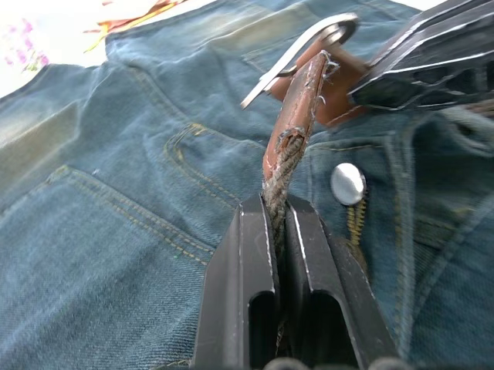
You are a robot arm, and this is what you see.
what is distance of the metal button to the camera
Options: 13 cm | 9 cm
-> 13 cm
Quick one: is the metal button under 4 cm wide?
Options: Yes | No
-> Yes
